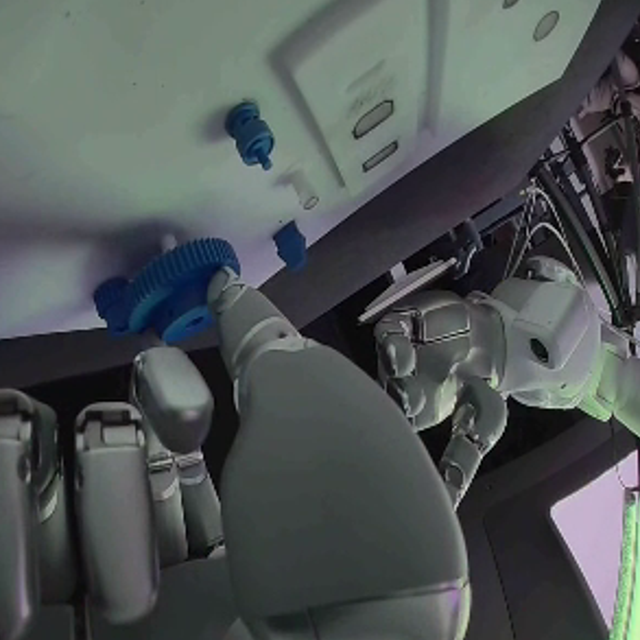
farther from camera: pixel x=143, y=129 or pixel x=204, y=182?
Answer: Pixel x=204, y=182
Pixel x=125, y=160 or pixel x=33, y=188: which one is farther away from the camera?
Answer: Pixel x=125, y=160
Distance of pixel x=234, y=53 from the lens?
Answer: 0.078m
